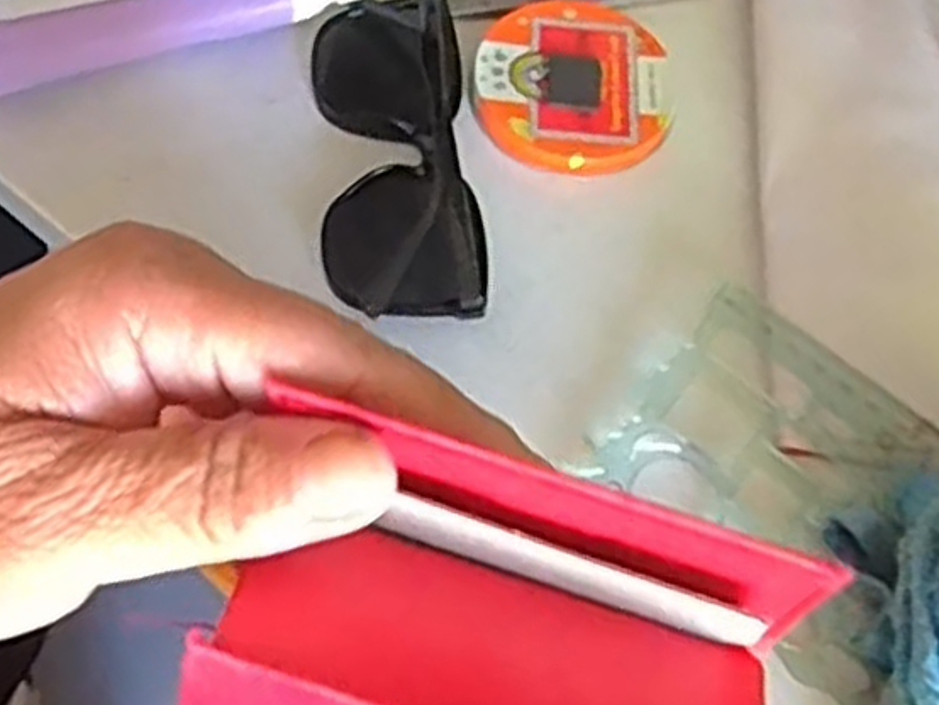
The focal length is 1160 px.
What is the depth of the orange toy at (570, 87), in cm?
43.2
